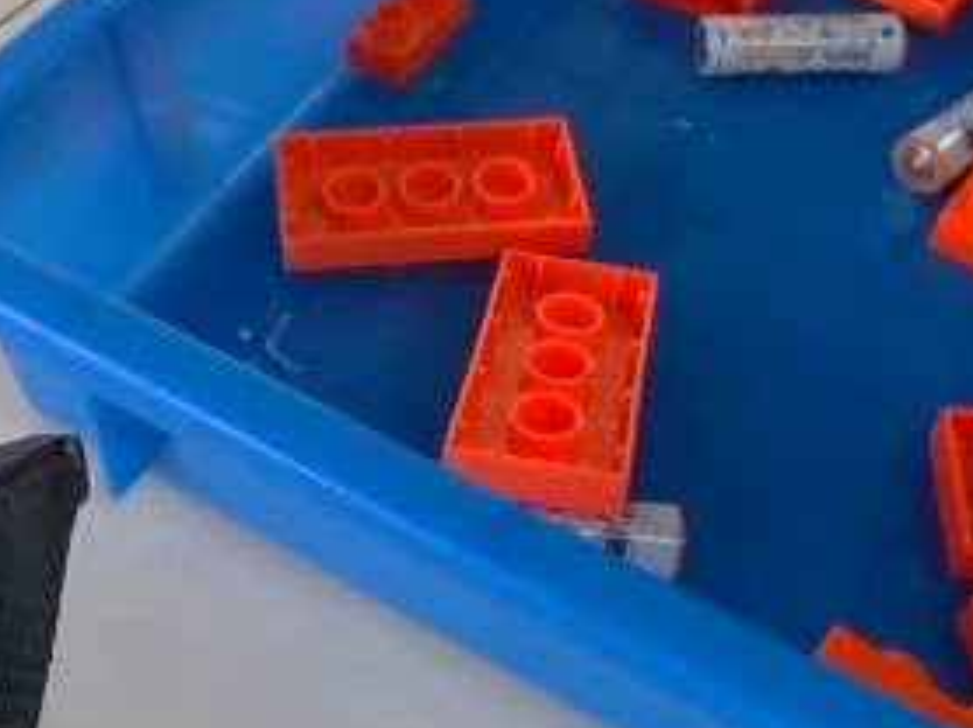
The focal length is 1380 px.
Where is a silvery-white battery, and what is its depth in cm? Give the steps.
Pixel: (750, 43)
Edges: (701, 45), (904, 45)
Span in pixels = 904 − 701 = 203 px
Real span ≈ 4.4 cm
Distance from the camera = focal length × real span / span in pixels = 1380 × 4.4 / 203 = 29.9 cm
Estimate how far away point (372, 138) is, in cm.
26.8
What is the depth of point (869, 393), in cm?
25.0
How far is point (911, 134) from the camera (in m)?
0.276
